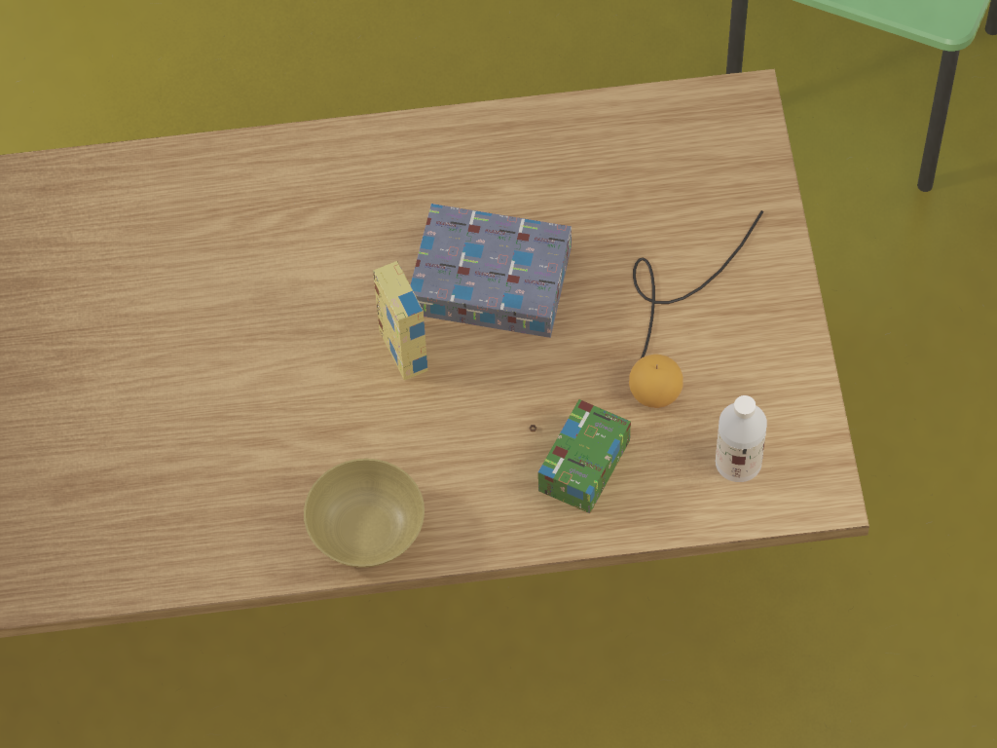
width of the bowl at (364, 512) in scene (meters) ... 0.17
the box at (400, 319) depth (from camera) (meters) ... 4.19
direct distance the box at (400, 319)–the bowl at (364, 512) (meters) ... 0.28
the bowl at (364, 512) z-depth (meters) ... 4.23
